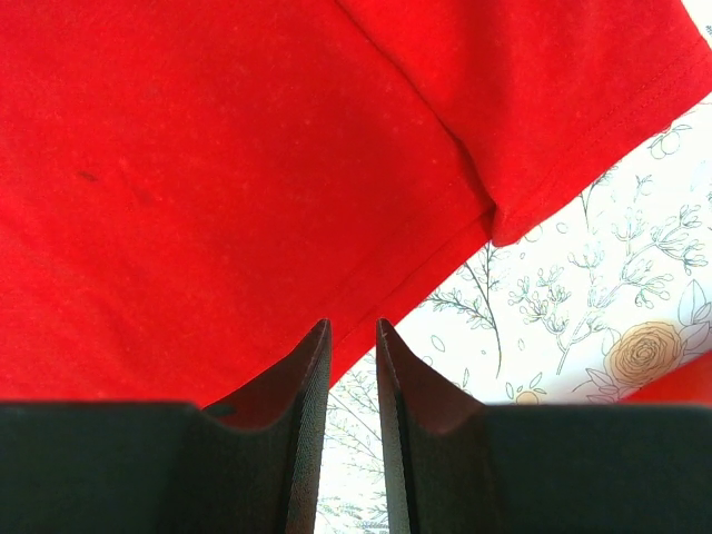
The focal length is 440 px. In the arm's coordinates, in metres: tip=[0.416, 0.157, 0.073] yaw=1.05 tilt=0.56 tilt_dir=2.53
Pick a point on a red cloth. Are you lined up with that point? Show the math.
Red cloth: pixel (230, 172)
Spot straight below the gripper: (346, 275)
Gap right in the picture ~ -0.049 m
Gap up in the picture ~ 0.048 m
Picture right, in the arm's axes = (cos(yaw), sin(yaw)) = (cos(1.05), sin(1.05)) = (0.498, 0.867)
Picture up, in the arm's axes = (-sin(yaw), cos(yaw)) = (-0.867, 0.498)
Move = gap right * picture right + gap up * picture up = -0.049 * (0.498, 0.867) + 0.048 * (-0.867, 0.498) = (-0.066, -0.019) m
New position = tip + move = (0.416, 0.157) + (-0.066, -0.019) = (0.350, 0.138) m
Distance to move = sqrt((-0.066)**2 + (-0.019)**2) = 0.069 m
Lined up (within 0.02 m)? 0.069 >= 0.02, so no
